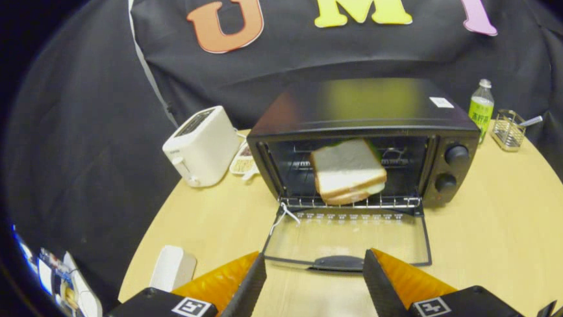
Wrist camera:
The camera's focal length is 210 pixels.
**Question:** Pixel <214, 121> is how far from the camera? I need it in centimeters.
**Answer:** 55.3 cm.

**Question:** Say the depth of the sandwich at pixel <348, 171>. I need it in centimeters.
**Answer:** The camera is 31.7 cm from the sandwich at pixel <348, 171>.

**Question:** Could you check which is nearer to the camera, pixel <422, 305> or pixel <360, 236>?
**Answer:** Pixel <422, 305> is closest.

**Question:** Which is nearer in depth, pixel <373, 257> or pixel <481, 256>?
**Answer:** It's pixel <373, 257>.

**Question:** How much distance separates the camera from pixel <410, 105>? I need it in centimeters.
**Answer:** About 27.0 cm.

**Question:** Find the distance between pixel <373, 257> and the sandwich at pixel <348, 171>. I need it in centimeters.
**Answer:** Around 21.0 cm, point to point.

